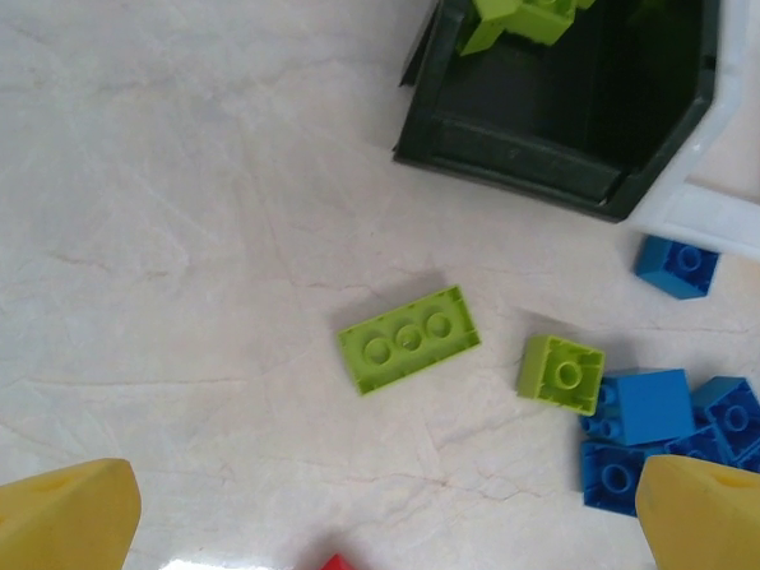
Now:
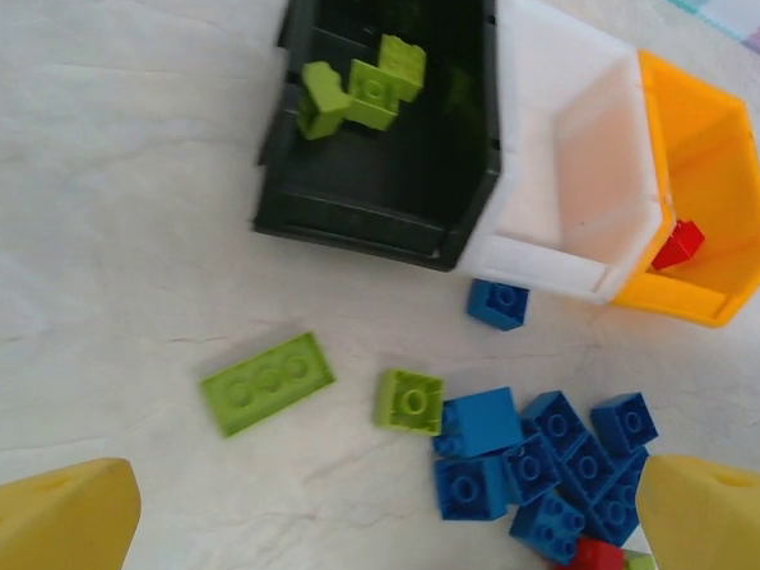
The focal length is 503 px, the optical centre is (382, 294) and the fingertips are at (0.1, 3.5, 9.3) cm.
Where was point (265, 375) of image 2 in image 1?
[405, 331]
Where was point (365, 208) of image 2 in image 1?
[526, 141]
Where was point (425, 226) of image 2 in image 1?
[597, 166]
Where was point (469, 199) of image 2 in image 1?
[664, 135]
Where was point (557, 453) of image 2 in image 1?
[733, 451]
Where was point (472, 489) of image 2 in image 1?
[626, 479]
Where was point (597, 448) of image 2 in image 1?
out of view
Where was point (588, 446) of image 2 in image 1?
out of view
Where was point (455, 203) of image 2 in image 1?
[639, 139]
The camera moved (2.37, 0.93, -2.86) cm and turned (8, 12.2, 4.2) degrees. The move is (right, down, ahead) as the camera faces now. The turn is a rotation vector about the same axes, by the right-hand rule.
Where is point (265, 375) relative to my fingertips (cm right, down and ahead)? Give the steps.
In image 1: (405, 331)
Lens distortion: small
With the camera's turn undone = (405, 331) rotated by (-8, -12.2, -4.2) degrees = (302, 406)
Disparity in x = 302 - 265 = 37 px
Pixels from centre = 302 - 382 = -80 px
Depth = (focal length * move right - pixels from centre * move ahead) / disparity = (503 * 2.37 - (-80) * (-2.86)) / 37 = (1192.11 - 228.8) / 37 = 963.31 / 37 = 26.0 cm
Right of the camera = (x - centre x) * depth / focal length = (265 - 382) * 26.0 / 503 = -6.0 cm
Down from the camera = (y - centre y) * depth / focal length = (375 - 294) * 26.0 / 503 = 4.2 cm
From the fingertips = (right, down, depth) - fingertips = (-6.0, 4.2, 26.0) - (0.1, 3.5, 9.3) = (-6.1, 0.7, 16.7) cm
Between the fingers? no
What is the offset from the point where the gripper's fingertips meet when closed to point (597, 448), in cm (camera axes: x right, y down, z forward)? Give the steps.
In image 1: out of view, so can't triangulate
Estimated depth ≈ 31.4 cm
Right of the camera = (x - centre x) * depth / focal length = (597 - 382) * 31.4 / 503 = 13.4 cm
Down from the camera = (y - centre y) * depth / focal length = (448 - 294) * 31.4 / 503 = 9.6 cm
From the fingertips = (right, down, depth) - fingertips = (13.4, 9.6, 31.4) - (0.1, 3.5, 9.3) = (13.3, 6.1, 22.1) cm
Between the fingers? no
